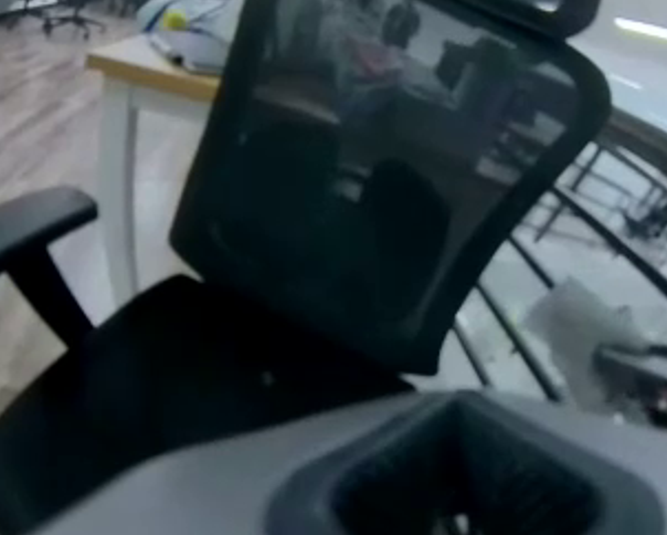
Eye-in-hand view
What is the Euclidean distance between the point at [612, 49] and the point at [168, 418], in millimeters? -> Approx. 5894 millimetres.
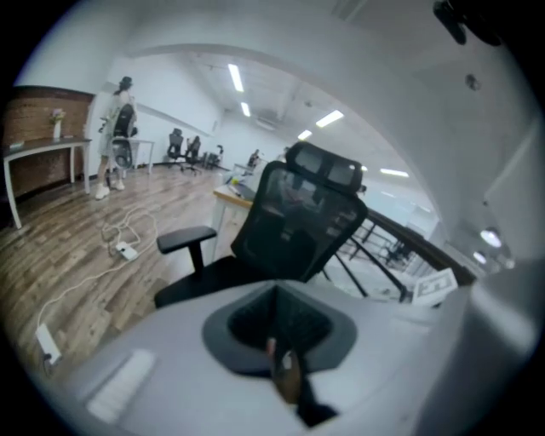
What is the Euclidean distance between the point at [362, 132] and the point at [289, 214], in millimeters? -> Approx. 4177 millimetres.
